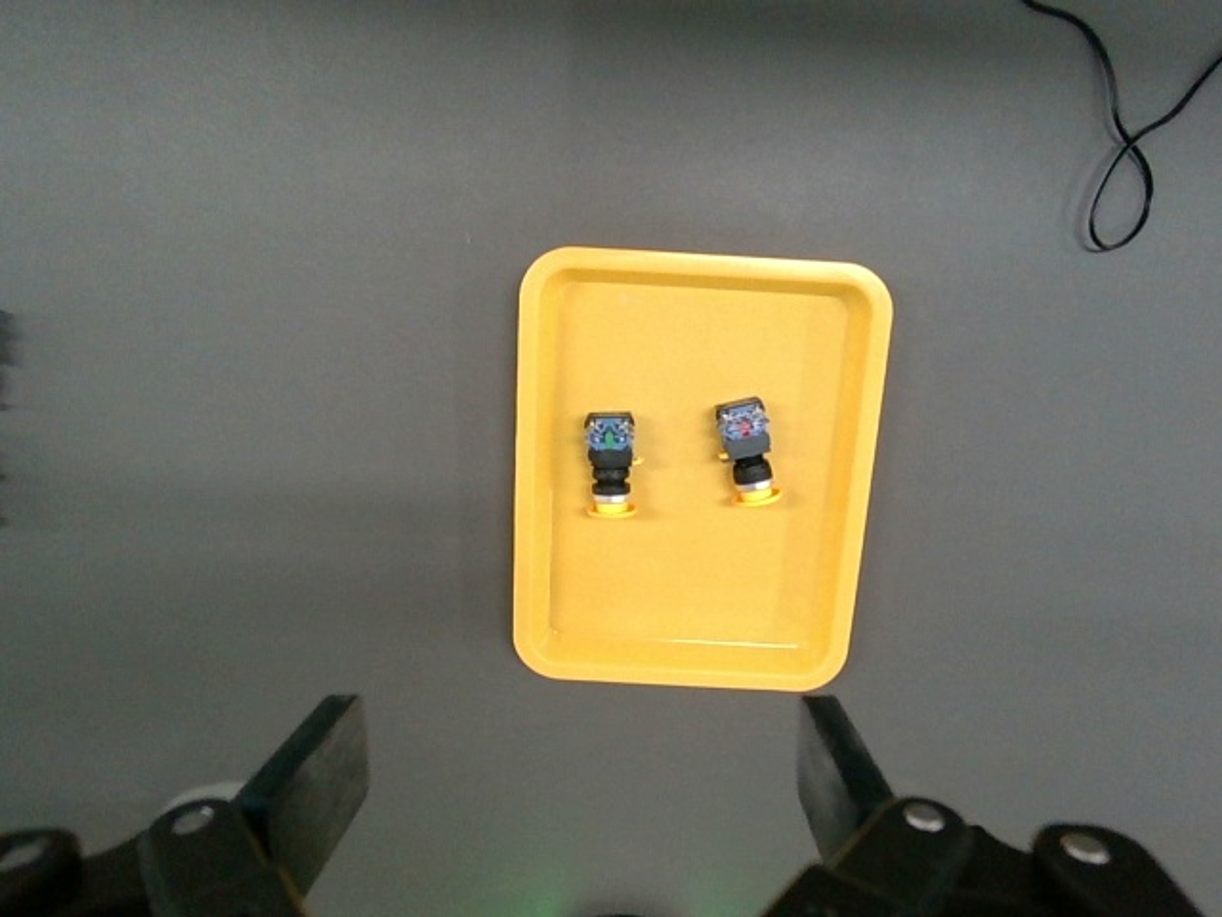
Q1. Does the width of the yellow tray at (x=701, y=591) exceed 40 centimeters?
A1. no

